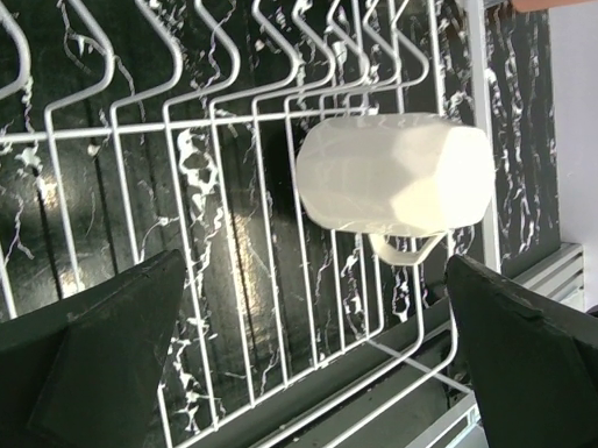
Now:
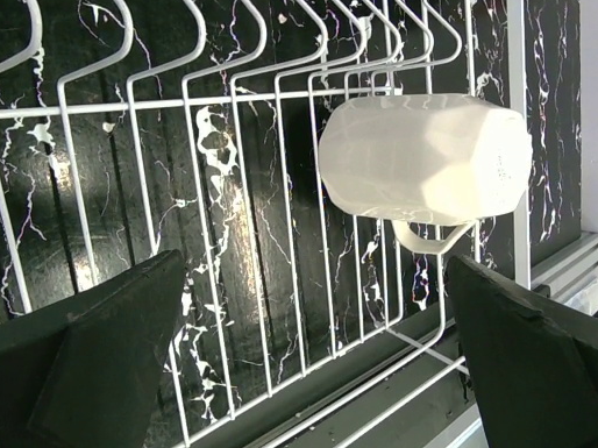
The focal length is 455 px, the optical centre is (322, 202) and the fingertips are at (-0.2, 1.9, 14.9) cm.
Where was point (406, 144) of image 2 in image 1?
[377, 161]
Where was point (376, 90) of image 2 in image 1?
[351, 110]
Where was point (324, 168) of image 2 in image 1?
[301, 185]
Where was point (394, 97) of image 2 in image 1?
[369, 116]
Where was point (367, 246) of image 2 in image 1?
[346, 259]
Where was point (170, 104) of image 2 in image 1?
[152, 127]
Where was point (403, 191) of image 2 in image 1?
[376, 205]
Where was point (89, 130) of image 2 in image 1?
[75, 154]
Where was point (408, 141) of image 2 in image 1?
[379, 158]
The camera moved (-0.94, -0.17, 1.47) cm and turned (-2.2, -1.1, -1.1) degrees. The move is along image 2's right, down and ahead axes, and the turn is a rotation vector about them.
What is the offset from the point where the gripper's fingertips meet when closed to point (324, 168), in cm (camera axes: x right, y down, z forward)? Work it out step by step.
In image 1: (301, 185)
Lens distortion: small
Without the rotation = (301, 185) rotated by (2.2, 1.1, 1.1) degrees = (310, 167)
Disparity in x = 310 - 324 = -14 px
Pixels from centre = 310 - 322 = -12 px
Depth = (focal length × move right - pixels from centre × move ahead) / disparity = (455 × (-0.94) - (-12) × 1.47) / (-14) = (-427.7 - (-17.64)) / (-14) = -410.06 / (-14) = 29.3 cm
Right of the camera = (x - centre x) × depth / focal length = (324 - 322) × 29.3 / 455 = 0.1 cm
Down from the camera = (y - centre y) × depth / focal length = (168 - 202) × 29.3 / 455 = -2.2 cm
From the fingertips = (right, down, depth) - fingertips = (0.1, -2.2, 29.3) - (-0.2, 1.9, 14.9) = (0.3, -4.1, 14.4) cm
Is that point where the fingertips would close? no
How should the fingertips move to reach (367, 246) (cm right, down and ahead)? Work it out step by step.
In image 1: (346, 259)
Lens distortion: small
Without the rotation = (346, 259) rotated by (2.2, 1.1, 1.1) degrees = (354, 242)
Disparity in x = 354 - 367 = -13 px
Pixels from centre = 354 - 322 = 32 px
Depth = (focal length × move right - pixels from centre × move ahead) / disparity = (455 × (-0.94) - 32 × 1.47) / (-13) = (-427.7 - 47.04) / (-13) = -474.74 / (-13) = 36.5 cm
Right of the camera = (x - centre x) × depth / focal length = (367 - 322) × 36.5 / 455 = 3.6 cm
Down from the camera = (y - centre y) × depth / focal length = (246 - 202) × 36.5 / 455 = 3.5 cm
From the fingertips = (right, down, depth) - fingertips = (3.6, 3.5, 36.5) - (-0.2, 1.9, 14.9) = (3.8, 1.6, 21.6) cm
Is that point where the fingertips would close? no
